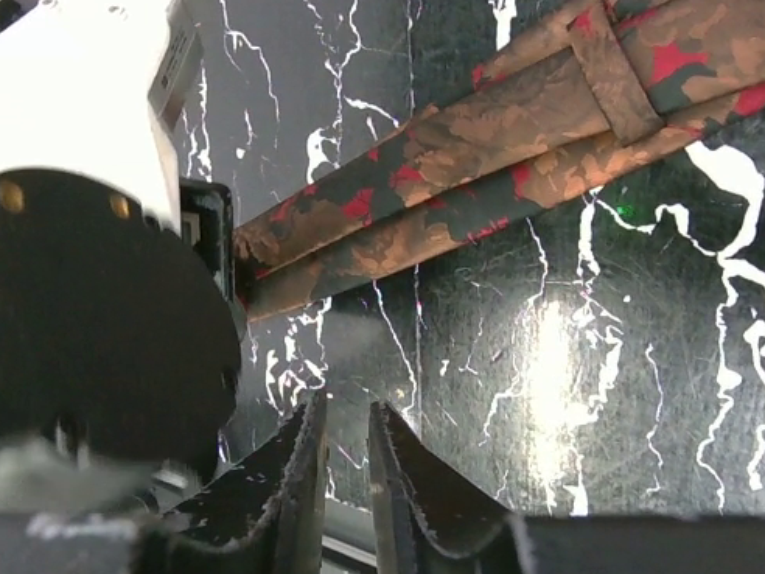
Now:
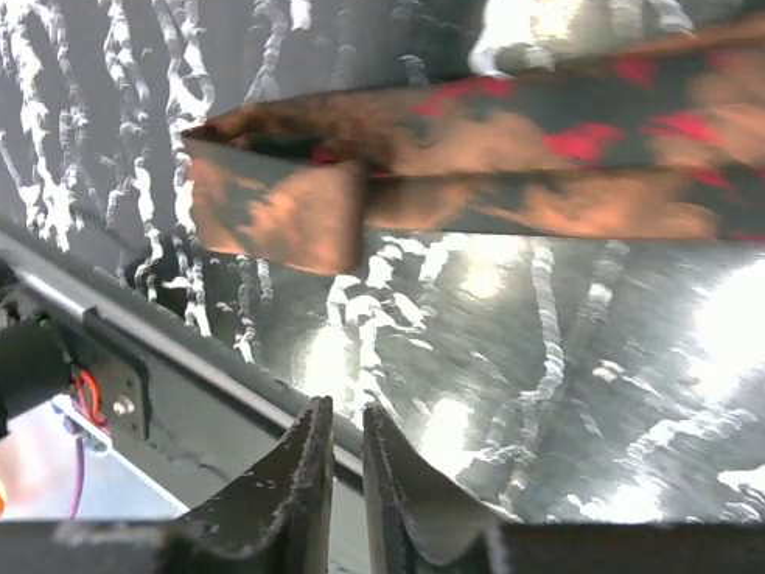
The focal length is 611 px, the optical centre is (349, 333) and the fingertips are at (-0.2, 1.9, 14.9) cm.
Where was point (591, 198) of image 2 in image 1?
[385, 242]
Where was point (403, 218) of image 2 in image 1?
[293, 300]
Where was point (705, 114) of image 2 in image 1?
[413, 163]
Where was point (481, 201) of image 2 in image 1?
[329, 268]
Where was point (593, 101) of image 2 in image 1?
[359, 178]
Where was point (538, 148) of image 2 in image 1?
[341, 218]
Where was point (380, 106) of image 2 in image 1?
[257, 225]
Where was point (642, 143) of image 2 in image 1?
[394, 193]
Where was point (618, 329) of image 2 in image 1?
[441, 332]
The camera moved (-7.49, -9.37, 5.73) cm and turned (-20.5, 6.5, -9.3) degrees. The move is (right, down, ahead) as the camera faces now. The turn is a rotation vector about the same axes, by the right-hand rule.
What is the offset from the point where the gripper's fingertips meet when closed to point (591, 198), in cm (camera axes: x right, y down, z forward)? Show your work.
Same point in image 1: (385, 242)
Lens distortion: small
Corrected for the turn = (385, 242) rotated by (20.5, -6.5, 9.3) degrees = (351, -2)
Disparity in x = 351 - 591 = -240 px
Pixels from centre = 351 - 349 = 2 px
Depth = (focal length * move right - pixels from centre * move ahead) / disparity = (611 * (-7.49) - 2 * 5.73) / (-240) = (-4576.39 - 11.46) / (-240) = -4587.85 / (-240) = 19.1 cm
Right of the camera = (x - centre x) * depth / focal length = (591 - 349) * 19.1 / 611 = 7.6 cm
Down from the camera = (y - centre y) * depth / focal length = (198 - 333) * 19.1 / 611 = -4.2 cm
Offset = (right, down, depth) - fingertips = (7.6, -4.2, 19.1) - (-0.2, 1.9, 14.9) = (7.8, -6.1, 4.2) cm
Between the fingers? no
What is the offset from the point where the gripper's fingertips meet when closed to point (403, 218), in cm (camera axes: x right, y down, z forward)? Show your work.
Same point in image 1: (293, 300)
Lens distortion: small
Corrected for the turn = (293, 300) rotated by (20.5, -6.5, 9.3) degrees = (239, 48)
Disparity in y = 48 - 218 = -170 px
Pixels from centre = 48 - 333 = -285 px
Depth = (focal length * move down - pixels from centre * move ahead) / disparity = (611 * (-9.37) - (-285) * 5.73) / (-170) = (-5725.07 - (-1633.05)) / (-170) = -4092.02 / (-170) = 24.1 cm
Right of the camera = (x - centre x) * depth / focal length = (403 - 349) * 24.1 / 611 = 2.1 cm
Down from the camera = (y - centre y) * depth / focal length = (218 - 333) * 24.1 / 611 = -4.5 cm
Offset = (right, down, depth) - fingertips = (2.1, -4.5, 24.1) - (-0.2, 1.9, 14.9) = (2.3, -6.4, 9.2) cm
Between the fingers? no
